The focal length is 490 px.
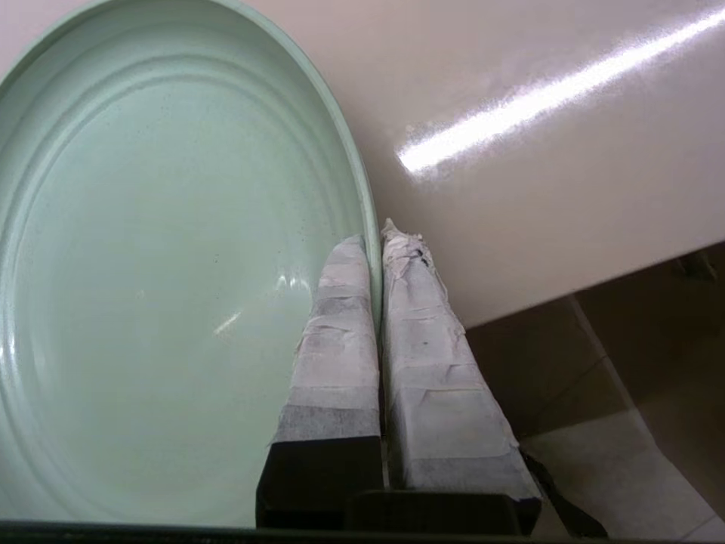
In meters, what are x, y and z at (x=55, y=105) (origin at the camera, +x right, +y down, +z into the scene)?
(-0.119, -0.065, 0.182)

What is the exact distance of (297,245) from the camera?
159 millimetres

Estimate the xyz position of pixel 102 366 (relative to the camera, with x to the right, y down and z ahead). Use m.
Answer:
(-0.101, 0.036, 0.183)

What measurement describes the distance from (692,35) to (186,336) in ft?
0.637

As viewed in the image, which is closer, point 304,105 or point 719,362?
point 304,105

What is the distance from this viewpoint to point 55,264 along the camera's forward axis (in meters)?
0.191

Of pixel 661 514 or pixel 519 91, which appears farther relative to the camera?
pixel 661 514

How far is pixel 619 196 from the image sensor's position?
6.35 inches

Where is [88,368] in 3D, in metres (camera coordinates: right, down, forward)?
(-0.107, 0.037, 0.184)

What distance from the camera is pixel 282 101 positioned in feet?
0.516

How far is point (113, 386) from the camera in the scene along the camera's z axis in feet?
0.593

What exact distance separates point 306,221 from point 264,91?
0.150 feet

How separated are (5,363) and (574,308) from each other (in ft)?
3.310

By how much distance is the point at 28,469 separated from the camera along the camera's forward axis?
6.92 inches

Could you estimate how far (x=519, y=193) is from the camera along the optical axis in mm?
170

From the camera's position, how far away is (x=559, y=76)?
16.8 centimetres

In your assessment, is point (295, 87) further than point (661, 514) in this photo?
No

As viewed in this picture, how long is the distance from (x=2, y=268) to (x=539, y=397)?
103.0 cm

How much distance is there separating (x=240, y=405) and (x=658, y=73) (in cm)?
17.3

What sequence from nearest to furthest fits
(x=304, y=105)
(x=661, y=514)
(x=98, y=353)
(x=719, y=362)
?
(x=304, y=105), (x=98, y=353), (x=719, y=362), (x=661, y=514)

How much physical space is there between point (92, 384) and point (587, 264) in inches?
7.25

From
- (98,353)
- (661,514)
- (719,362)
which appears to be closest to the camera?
(98,353)

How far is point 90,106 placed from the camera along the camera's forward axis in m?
0.183
